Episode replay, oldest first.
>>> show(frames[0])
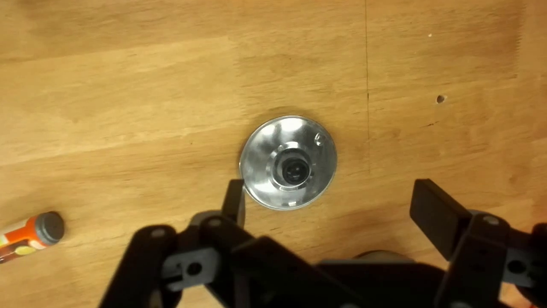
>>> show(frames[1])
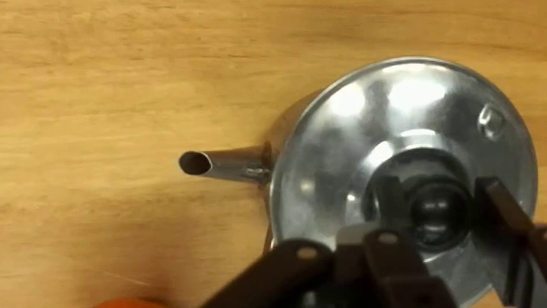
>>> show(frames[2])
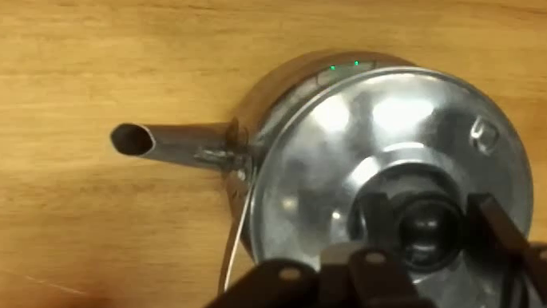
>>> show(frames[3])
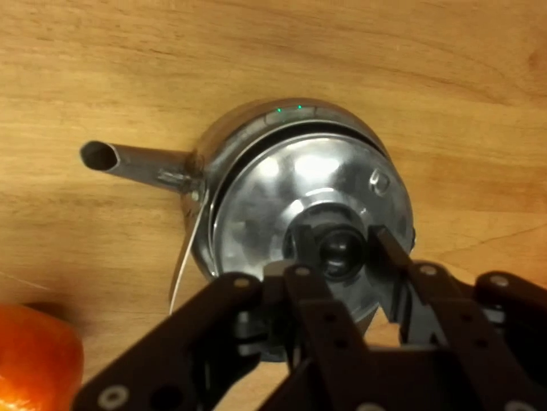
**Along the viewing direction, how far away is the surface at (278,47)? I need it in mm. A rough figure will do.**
247

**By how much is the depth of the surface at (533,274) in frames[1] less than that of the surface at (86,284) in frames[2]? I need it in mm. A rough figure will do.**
182

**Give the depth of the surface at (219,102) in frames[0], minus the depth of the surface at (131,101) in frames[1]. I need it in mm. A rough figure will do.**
-52

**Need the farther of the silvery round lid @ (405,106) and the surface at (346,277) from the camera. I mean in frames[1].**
silvery round lid @ (405,106)

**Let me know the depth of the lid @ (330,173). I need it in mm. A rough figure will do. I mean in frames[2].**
179

